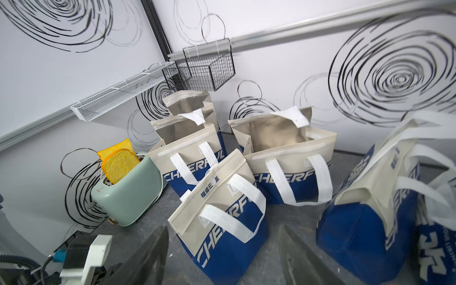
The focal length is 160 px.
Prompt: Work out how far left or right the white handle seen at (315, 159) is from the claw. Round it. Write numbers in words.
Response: Right by nineteen centimetres.

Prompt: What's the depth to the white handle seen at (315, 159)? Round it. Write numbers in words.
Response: Thirty-two centimetres.

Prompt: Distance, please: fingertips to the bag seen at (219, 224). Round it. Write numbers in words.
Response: Twenty-one centimetres.

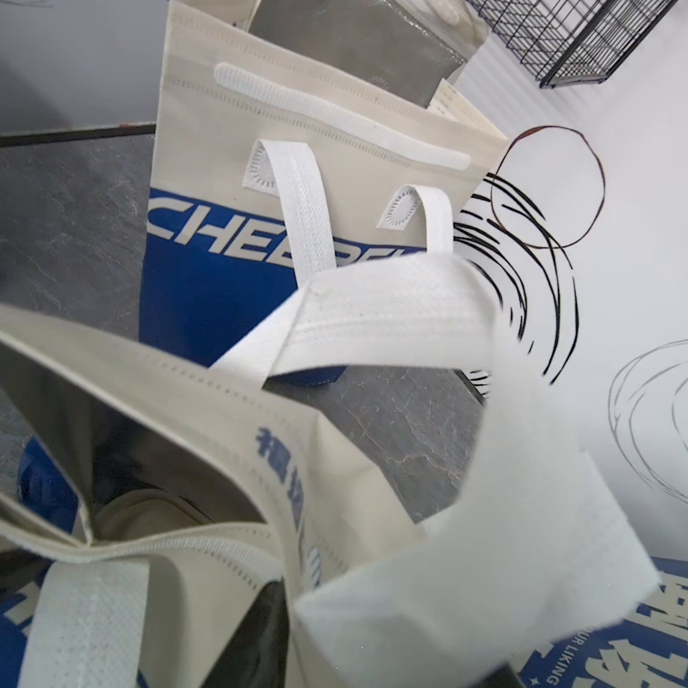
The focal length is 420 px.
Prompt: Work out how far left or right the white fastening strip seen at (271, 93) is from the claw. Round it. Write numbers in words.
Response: Left by four centimetres.

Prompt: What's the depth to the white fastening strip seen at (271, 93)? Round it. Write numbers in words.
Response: Nineteen centimetres.

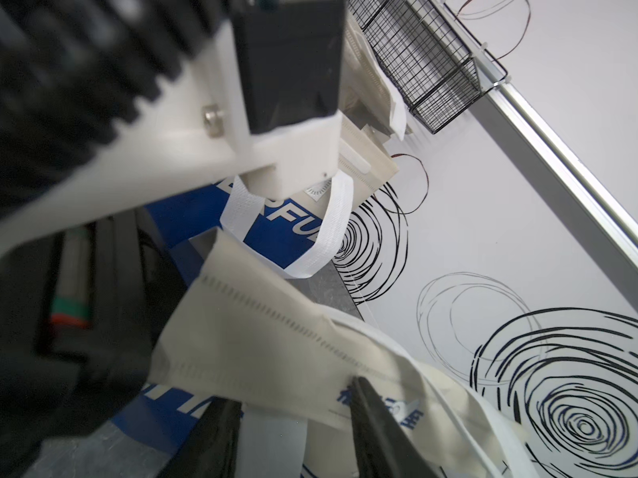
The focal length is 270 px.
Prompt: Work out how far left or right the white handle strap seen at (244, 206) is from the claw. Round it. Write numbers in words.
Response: Left by four centimetres.

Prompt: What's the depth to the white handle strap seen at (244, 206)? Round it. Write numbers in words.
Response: Nineteen centimetres.

